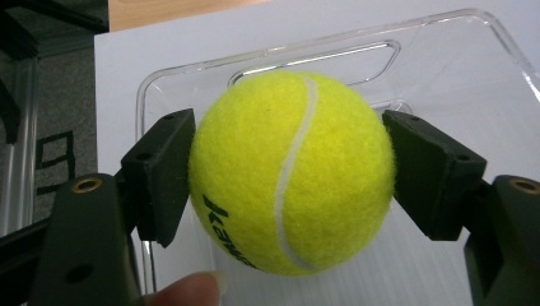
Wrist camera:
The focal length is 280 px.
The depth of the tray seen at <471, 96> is 7.6 in.
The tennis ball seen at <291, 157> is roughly 2.6 in across.
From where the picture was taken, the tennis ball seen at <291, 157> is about 2.9 in away.
